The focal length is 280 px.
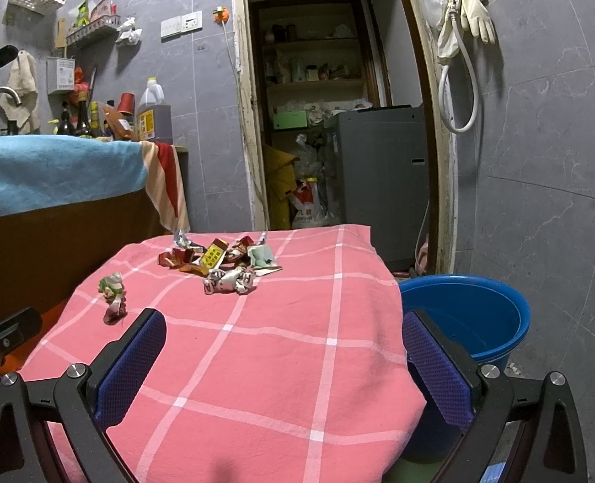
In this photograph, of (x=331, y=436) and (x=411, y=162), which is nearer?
(x=331, y=436)

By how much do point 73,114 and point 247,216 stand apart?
80.6 centimetres

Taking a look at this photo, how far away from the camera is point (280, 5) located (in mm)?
1739

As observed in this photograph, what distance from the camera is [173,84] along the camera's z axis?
831 millimetres

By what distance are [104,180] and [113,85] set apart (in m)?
0.718

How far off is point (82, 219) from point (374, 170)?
1.197m

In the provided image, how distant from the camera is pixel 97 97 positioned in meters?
0.828

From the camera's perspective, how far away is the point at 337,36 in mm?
1829

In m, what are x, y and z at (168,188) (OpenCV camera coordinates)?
(-0.368, -0.150, 0.735)

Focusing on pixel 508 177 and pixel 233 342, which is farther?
pixel 508 177

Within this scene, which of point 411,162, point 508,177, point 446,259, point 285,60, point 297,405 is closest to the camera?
point 297,405

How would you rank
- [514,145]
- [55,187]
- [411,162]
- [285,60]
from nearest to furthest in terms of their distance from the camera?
[55,187] → [514,145] → [411,162] → [285,60]

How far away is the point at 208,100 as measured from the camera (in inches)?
33.68

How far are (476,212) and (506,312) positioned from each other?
2.309 feet

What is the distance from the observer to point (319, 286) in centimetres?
32.6

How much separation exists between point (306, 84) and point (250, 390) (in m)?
2.237

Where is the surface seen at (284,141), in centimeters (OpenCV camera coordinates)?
(-9.3, -72.9, 197.1)

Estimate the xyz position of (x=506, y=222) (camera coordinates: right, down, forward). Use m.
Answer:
(0.697, -0.052, 0.746)

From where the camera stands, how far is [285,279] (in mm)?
357

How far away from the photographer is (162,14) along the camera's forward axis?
736 mm

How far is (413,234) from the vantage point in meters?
1.365

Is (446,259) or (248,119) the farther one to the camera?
(446,259)

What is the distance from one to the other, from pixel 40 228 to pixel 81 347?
0.211 metres
